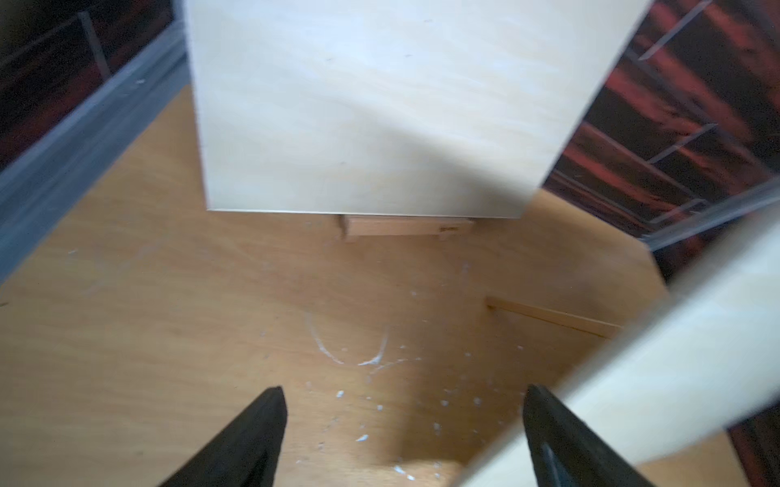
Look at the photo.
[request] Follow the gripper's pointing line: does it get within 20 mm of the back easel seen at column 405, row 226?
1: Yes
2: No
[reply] 2
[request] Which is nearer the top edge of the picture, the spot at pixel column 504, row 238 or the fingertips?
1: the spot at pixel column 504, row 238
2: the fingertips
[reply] 1
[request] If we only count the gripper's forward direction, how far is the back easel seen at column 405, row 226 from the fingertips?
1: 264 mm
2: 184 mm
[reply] 1
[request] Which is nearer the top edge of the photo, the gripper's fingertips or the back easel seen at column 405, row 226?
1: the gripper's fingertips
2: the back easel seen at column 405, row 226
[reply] 2
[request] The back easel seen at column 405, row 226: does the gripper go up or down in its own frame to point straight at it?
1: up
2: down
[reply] 2
